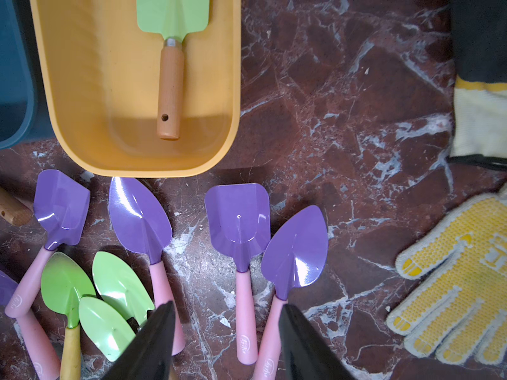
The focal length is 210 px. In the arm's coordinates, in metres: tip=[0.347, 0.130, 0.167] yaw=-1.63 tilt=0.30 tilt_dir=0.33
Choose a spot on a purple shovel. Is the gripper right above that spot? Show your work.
Purple shovel: at (238, 209)
Going straight down, the gripper lands at: (242, 214)
Gap right in the picture ~ -0.005 m
Gap up in the picture ~ 0.006 m
Picture right, in the arm's axes = (cos(yaw), sin(yaw)) = (cos(-1.63), sin(-1.63)) = (-0.059, -0.998)
Picture up, in the arm's axes = (-sin(yaw), cos(yaw)) = (0.998, -0.059)
Move = gap right * picture right + gap up * picture up = -0.005 * (-0.059, -0.998) + 0.006 * (0.998, -0.059) = (0.006, 0.005) m
Target = tip + move = (0.347, 0.130) + (0.006, 0.005) = (0.353, 0.135) m
Length of the move = sqrt(0.006**2 + 0.005**2) = 0.008 m
Lined up (within 0.02 m)? 0.008 < 0.02, so yes
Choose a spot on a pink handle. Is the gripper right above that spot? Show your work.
Pink handle: at (244, 301)
Going straight down, the gripper lands at: (242, 214)
Gap right in the picture ~ 0.005 m
Gap up in the picture ~ -0.099 m
Picture right, in the arm's axes = (cos(yaw), sin(yaw)) = (cos(-1.63), sin(-1.63)) = (-0.059, -0.998)
Picture up, in the arm's axes = (-sin(yaw), cos(yaw)) = (0.998, -0.059)
Move = gap right * picture right + gap up * picture up = 0.005 * (-0.059, -0.998) + (-0.099) * (0.998, -0.059) = (-0.099, 0.001) m
Target = tip + move = (0.347, 0.130) + (-0.099, 0.001) = (0.248, 0.131) m
Length of the move = sqrt((-0.099)**2 + 0.001**2) = 0.099 m
Lined up (within 0.02 m)? 0.099 >= 0.02, so no
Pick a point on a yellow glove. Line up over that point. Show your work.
Yellow glove: at (470, 305)
Going straight down, the gripper lands at: (242, 214)
Gap right in the picture ~ 0.256 m
Gap up in the picture ~ -0.090 m
Picture right, in the arm's axes = (cos(yaw), sin(yaw)) = (cos(-1.63), sin(-1.63)) = (-0.059, -0.998)
Picture up, in the arm's axes = (-sin(yaw), cos(yaw)) = (0.998, -0.059)
Move = gap right * picture right + gap up * picture up = 0.256 * (-0.059, -0.998) + (-0.090) * (0.998, -0.059) = (-0.105, -0.250) m
Target = tip + move = (0.347, 0.130) + (-0.105, -0.250) = (0.242, -0.120) m
Length of the move = sqrt((-0.105)**2 + (-0.250)**2) = 0.271 m
Lined up before moving (within 0.02 m)? 0.271 >= 0.02, so no
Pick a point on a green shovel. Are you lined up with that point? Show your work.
Green shovel: at (67, 284)
Going straight down, the gripper lands at: (242, 214)
Gap right in the picture ~ -0.236 m
Gap up in the picture ~ -0.103 m
Picture right, in the arm's axes = (cos(yaw), sin(yaw)) = (cos(-1.63), sin(-1.63)) = (-0.059, -0.998)
Picture up, in the arm's axes = (-sin(yaw), cos(yaw)) = (0.998, -0.059)
Move = gap right * picture right + gap up * picture up = -0.236 * (-0.059, -0.998) + (-0.103) * (0.998, -0.059) = (-0.089, 0.242) m
Target = tip + move = (0.347, 0.130) + (-0.089, 0.242) = (0.258, 0.372) m
Length of the move = sqrt((-0.089)**2 + 0.242**2) = 0.258 m
Lined up (within 0.02 m)? 0.258 >= 0.02, so no
